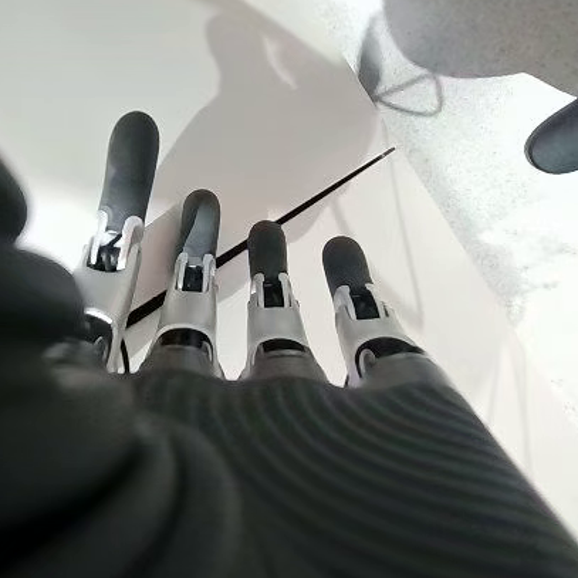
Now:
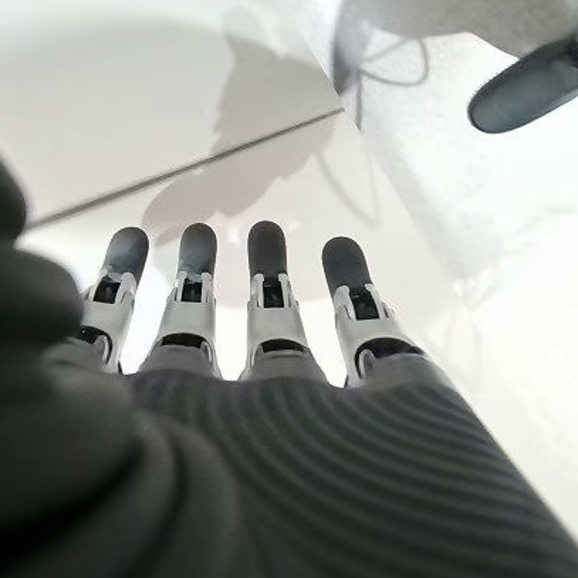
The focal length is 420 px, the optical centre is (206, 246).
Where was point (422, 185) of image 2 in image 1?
[474, 223]
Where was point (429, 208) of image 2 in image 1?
[482, 247]
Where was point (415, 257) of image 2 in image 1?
[475, 301]
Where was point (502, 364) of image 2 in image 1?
[563, 415]
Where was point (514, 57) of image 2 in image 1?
[572, 95]
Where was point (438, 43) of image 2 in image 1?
[491, 80]
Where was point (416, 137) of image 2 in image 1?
[468, 174]
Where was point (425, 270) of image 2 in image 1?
[486, 315]
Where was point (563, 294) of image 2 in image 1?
out of view
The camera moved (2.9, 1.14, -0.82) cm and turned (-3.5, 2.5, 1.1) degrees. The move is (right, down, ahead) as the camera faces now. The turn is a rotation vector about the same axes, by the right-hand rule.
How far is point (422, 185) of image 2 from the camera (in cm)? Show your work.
Match in image 1: (474, 223)
Lens distortion: small
Without the rotation = (474, 223) rotated by (3.5, -2.5, -1.1) degrees = (450, 193)
Disparity in x = 450 - 422 = 28 px
Pixels from centre = 450 - 206 = 244 px
Depth = (focal length * move right - pixels from centre * move ahead) / disparity = (420 * 2.9 - 244 * (-0.82)) / 28 = (1218 - (-200.08)) / 28 = 1418.08 / 28 = 50.6 cm
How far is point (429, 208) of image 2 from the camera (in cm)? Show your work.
Match in image 1: (482, 247)
Lens distortion: small
Without the rotation = (482, 247) rotated by (3.5, -2.5, -1.1) degrees = (457, 217)
Disparity in x = 457 - 429 = 28 px
Pixels from centre = 457 - 206 = 251 px
Depth = (focal length * move right - pixels from centre * move ahead) / disparity = (420 * 2.9 - 251 * (-0.82)) / 28 = (1218 - (-205.82)) / 28 = 1423.82 / 28 = 50.9 cm
